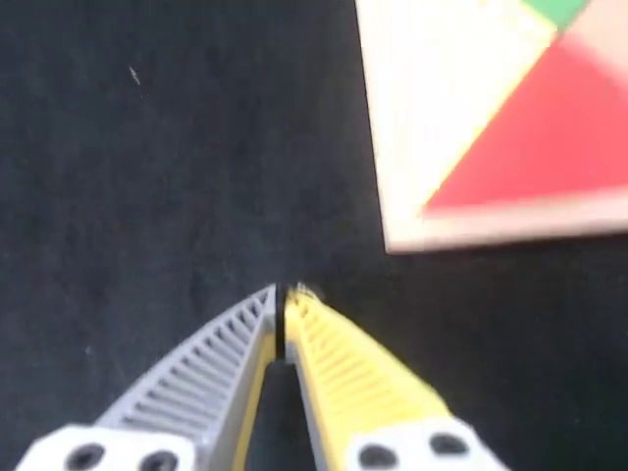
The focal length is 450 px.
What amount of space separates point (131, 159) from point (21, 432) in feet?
0.298

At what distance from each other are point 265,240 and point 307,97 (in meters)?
0.051

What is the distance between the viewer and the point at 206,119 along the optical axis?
0.148 metres

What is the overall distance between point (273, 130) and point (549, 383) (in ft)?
0.380

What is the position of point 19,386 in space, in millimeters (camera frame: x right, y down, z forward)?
(-88, 48, 138)

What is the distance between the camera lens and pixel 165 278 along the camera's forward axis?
0.140 meters

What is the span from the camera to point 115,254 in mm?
142

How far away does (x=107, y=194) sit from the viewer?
0.144 m

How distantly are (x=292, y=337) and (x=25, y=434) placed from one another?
0.093m

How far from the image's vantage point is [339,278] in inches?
5.54

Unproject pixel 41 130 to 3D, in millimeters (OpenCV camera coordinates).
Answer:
(-87, -33, 149)

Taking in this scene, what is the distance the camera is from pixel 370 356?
10.0cm

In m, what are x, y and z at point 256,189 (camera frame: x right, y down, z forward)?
(-0.015, -0.013, 0.144)

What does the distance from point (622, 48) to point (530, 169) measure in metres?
0.050

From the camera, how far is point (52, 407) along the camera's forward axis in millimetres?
137

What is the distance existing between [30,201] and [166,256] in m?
0.049

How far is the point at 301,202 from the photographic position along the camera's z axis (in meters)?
0.145

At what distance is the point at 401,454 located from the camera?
70 millimetres
